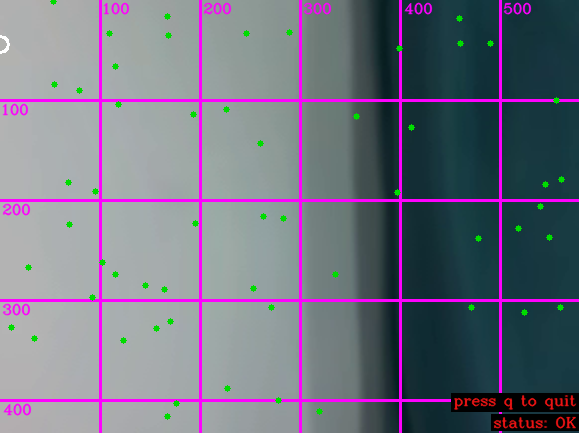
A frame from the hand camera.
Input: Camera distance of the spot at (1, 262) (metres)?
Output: 0.175 m
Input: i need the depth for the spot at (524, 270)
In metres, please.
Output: 0.214 m
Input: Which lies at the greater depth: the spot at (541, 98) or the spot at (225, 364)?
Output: the spot at (541, 98)
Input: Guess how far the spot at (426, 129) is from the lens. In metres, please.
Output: 0.208 m
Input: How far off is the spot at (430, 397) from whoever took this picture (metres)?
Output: 0.199 m
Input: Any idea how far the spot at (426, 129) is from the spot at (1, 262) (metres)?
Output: 0.075 m
